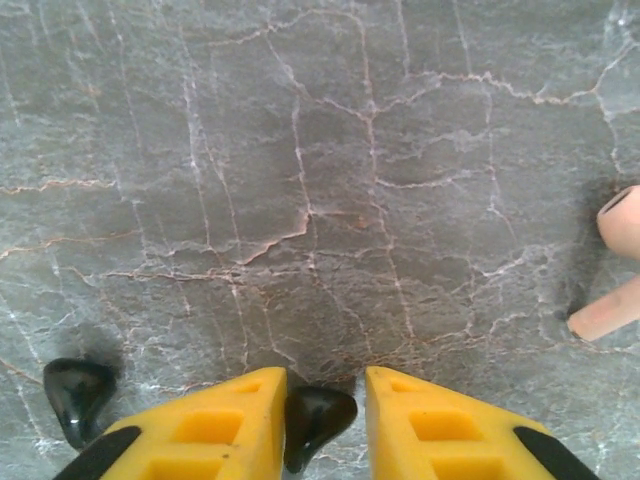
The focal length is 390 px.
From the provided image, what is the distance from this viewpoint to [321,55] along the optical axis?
2.82 inches

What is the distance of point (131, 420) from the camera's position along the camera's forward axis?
0.066 metres

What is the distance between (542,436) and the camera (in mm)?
61

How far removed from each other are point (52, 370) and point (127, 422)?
0.038 m

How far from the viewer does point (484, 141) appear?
0.242ft

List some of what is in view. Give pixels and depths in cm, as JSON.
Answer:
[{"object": "black earbud", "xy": [315, 420], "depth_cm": 8.4}]

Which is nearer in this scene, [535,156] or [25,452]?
[535,156]

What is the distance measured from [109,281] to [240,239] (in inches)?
1.32

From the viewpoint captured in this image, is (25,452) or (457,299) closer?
(457,299)

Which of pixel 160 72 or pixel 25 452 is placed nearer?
pixel 160 72

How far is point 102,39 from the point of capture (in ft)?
0.242

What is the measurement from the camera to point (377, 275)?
0.275ft

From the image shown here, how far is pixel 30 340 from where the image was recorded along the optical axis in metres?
0.097

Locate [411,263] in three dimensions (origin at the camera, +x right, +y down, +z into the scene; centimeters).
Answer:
(1.8, 0.6, 8.2)

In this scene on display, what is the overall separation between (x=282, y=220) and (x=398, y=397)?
0.136 feet

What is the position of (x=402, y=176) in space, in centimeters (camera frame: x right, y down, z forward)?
(1.5, -1.2, 7.7)

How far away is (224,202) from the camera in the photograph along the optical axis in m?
0.082

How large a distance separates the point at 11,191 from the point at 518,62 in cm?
10.6
